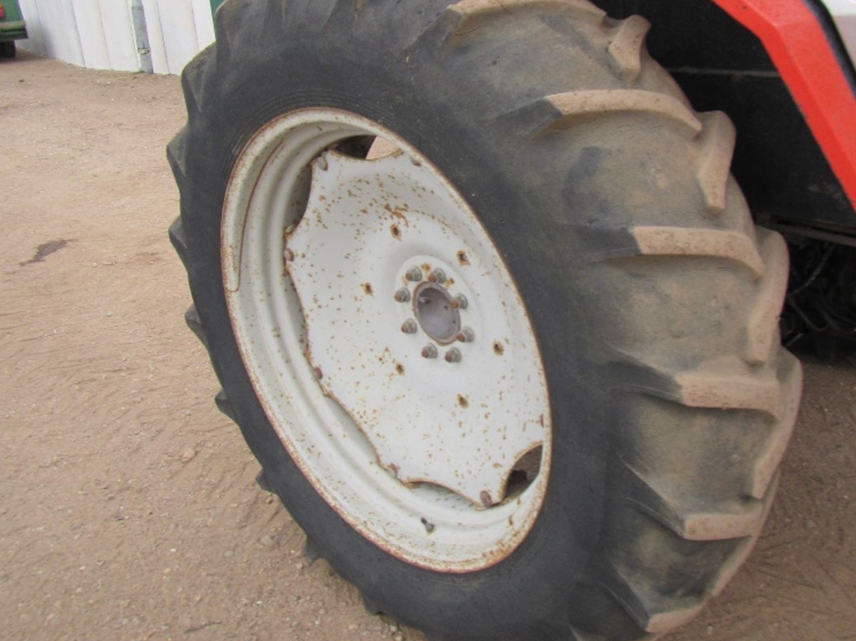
Operator: please estimate depth for the white wheel rim seen at x=365, y=351
In meters, please. Format: JSON
Robot: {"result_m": 2.45}
Operator: If I drew a straight line from point x=855, y=149 to point x=815, y=276, how long would it be? In meters, please. Format: JSON
Robot: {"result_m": 0.38}
Operator: the depth at point x=855, y=149? In meters, please. Format: JSON
Robot: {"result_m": 2.12}
Operator: Please compute the straight-line distance between the white wheel rim seen at x=365, y=351 and point x=446, y=410. In meters, please. Format: JSON
Robot: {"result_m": 0.21}
